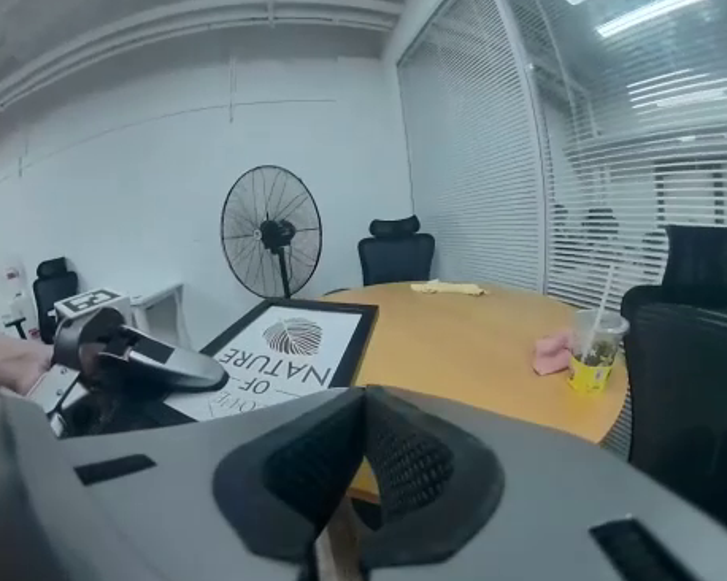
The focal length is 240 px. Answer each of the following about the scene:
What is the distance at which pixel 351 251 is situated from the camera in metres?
1.907

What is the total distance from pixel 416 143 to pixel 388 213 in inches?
23.25

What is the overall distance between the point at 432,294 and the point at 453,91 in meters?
1.152

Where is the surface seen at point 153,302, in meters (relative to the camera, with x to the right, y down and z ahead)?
(-1.372, 0.106, 1.291)

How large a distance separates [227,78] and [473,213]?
2.194 meters

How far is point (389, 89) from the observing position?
5.387ft

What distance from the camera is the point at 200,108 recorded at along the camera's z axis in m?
1.412

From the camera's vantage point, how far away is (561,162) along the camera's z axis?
0.641m

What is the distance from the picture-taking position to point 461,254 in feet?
4.280

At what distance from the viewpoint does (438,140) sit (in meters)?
1.275

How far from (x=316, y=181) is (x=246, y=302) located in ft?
3.658

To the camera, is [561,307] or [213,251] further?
[213,251]

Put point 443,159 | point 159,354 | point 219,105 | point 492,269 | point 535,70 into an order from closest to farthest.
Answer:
point 159,354
point 535,70
point 492,269
point 443,159
point 219,105

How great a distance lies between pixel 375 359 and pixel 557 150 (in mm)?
952

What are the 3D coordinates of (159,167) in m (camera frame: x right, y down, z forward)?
(-1.657, -0.948, 1.444)

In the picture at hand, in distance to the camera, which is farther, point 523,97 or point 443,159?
point 443,159

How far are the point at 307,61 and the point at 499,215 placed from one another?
80.26 inches

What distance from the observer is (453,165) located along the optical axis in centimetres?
120.9

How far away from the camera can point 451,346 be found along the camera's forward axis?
51.9 cm

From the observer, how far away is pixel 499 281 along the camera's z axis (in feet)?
3.429

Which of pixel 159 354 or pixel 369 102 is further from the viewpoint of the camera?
pixel 369 102

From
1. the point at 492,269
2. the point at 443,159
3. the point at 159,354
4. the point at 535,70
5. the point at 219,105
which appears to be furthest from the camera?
the point at 219,105

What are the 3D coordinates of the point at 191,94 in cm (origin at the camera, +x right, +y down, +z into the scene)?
(-145.0, -157.8, 135.6)
